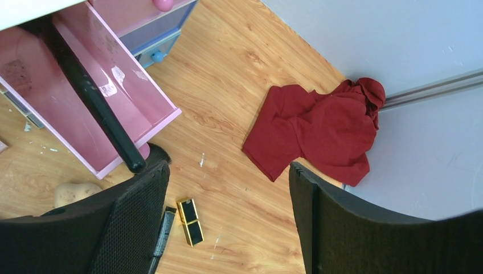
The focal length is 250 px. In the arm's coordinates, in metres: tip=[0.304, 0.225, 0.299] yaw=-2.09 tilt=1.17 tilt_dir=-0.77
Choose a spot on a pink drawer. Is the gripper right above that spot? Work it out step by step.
Pink drawer: pixel (32, 78)
Spot straight below the gripper: (145, 183)
Offset right in the image ≈ -0.125 m
Offset up in the image ≈ 0.076 m
Image right, in the arm's axes = (cos(yaw), sin(yaw)) = (cos(-2.09), sin(-2.09)) = (-0.496, -0.868)
Image up, in the arm's axes = (-sin(yaw), cos(yaw)) = (0.868, -0.496)
Move = offset right × image right + offset up × image up = -0.125 × (-0.496, -0.868) + 0.076 × (0.868, -0.496) = (0.128, 0.071) m
Target = tip + move = (0.304, 0.225) + (0.128, 0.071) = (0.432, 0.296) m
Length of the move = √(0.128² + 0.071²) = 0.146 m
Lined up (within 0.02 m)? 0.146 ≥ 0.02, so no
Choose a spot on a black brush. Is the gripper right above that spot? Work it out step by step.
Black brush: pixel (41, 27)
Spot straight below the gripper: (145, 183)
Offset right in the image ≈ -0.121 m
Offset up in the image ≈ 0.111 m
Image right, in the arm's axes = (cos(yaw), sin(yaw)) = (cos(-2.09), sin(-2.09)) = (-0.496, -0.868)
Image up, in the arm's axes = (-sin(yaw), cos(yaw)) = (0.868, -0.496)
Move = offset right × image right + offset up × image up = -0.121 × (-0.496, -0.868) + 0.111 × (0.868, -0.496) = (0.156, 0.050) m
Target = tip + move = (0.304, 0.225) + (0.156, 0.050) = (0.460, 0.275) m
Length of the move = √(0.156² + 0.050²) = 0.164 m
Lined up (within 0.02 m)? 0.164 ≥ 0.02, so no
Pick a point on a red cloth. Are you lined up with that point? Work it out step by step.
Red cloth: pixel (312, 125)
Spot straight below the gripper: (145, 183)
Offset right in the image ≈ 0.346 m
Offset up in the image ≈ 0.136 m
Image right, in the arm's axes = (cos(yaw), sin(yaw)) = (cos(-2.09), sin(-2.09)) = (-0.496, -0.868)
Image up, in the arm's axes = (-sin(yaw), cos(yaw)) = (0.868, -0.496)
Move = offset right × image right + offset up × image up = 0.346 × (-0.496, -0.868) + 0.136 × (0.868, -0.496) = (-0.054, -0.368) m
Target = tip + move = (0.304, 0.225) + (-0.054, -0.368) = (0.250, -0.143) m
Length of the move = √((-0.054)² + (-0.368)²) = 0.372 m
Lined up (within 0.02 m)? 0.372 ≥ 0.02, so no
